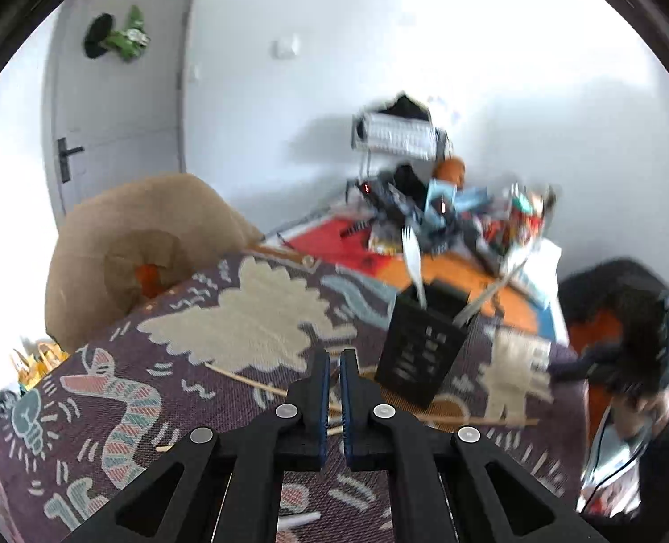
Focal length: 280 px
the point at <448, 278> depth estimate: 52.6 cm.
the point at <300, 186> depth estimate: 108.1 cm.
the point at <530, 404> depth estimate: 25.7 cm.
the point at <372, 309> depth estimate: 41.3 cm.
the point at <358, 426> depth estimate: 7.7 cm.
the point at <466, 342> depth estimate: 35.8 cm.
